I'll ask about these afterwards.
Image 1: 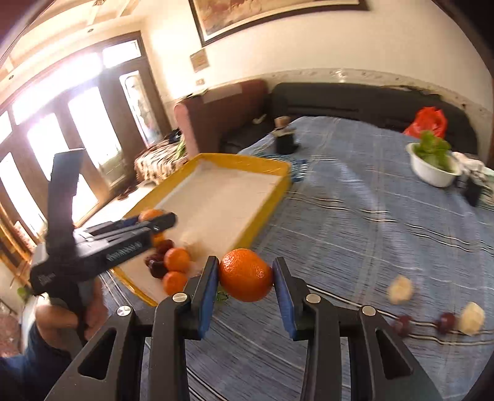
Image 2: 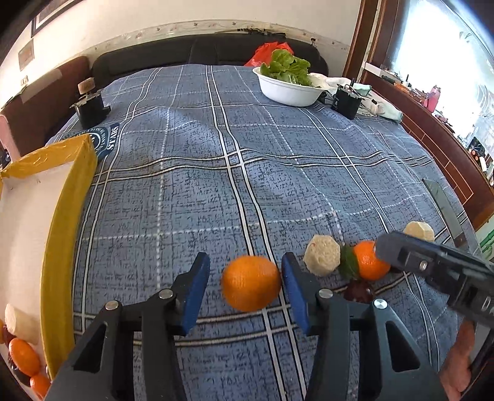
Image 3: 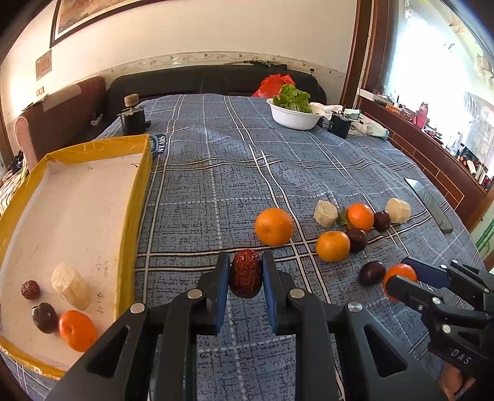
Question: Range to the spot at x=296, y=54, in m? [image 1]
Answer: around 1.25 meters

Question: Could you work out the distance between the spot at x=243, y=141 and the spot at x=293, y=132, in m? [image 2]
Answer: around 0.08 meters

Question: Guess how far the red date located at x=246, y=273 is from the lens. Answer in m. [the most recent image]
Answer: around 0.11 meters

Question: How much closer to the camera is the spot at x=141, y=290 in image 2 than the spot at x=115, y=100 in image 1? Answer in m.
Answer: 1.98 meters

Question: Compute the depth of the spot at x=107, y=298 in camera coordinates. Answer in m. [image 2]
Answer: around 0.10 meters

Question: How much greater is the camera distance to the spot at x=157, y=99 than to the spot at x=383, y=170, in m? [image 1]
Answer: around 2.33 meters

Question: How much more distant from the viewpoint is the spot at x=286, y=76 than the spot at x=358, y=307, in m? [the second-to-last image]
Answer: around 0.22 meters

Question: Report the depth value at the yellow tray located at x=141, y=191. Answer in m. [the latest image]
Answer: around 0.19 meters

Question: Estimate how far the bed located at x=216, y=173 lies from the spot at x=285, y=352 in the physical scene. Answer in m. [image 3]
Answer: around 0.23 meters

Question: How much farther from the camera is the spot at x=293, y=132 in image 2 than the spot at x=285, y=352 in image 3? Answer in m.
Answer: 0.14 meters

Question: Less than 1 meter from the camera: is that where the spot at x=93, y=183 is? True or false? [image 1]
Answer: false

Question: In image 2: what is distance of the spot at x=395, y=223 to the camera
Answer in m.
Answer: around 0.18 meters

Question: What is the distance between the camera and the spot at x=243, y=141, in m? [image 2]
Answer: around 0.22 meters

